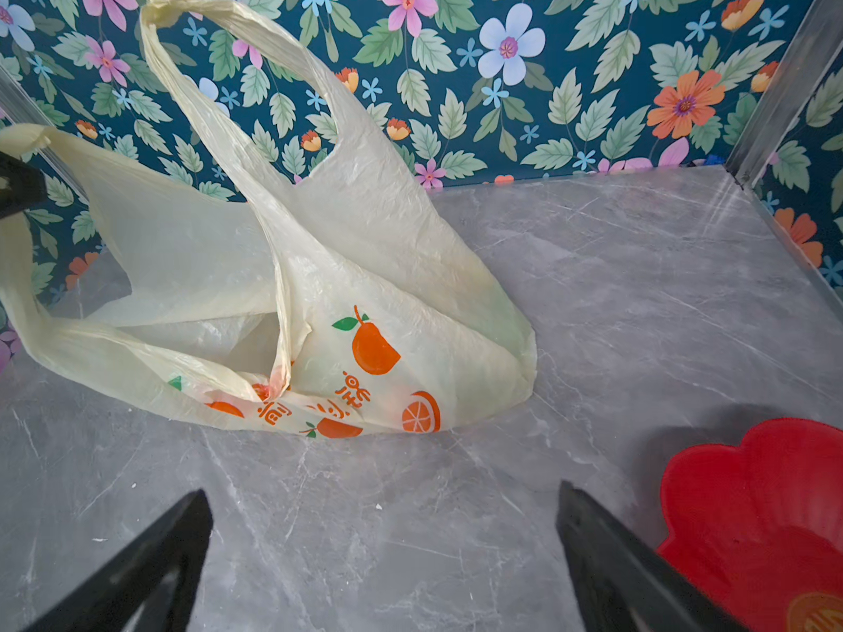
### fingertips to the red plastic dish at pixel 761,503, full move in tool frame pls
296 mm to the right / 166 mm down / 116 mm forward

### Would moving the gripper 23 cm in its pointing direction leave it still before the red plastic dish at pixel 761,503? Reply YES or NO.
NO

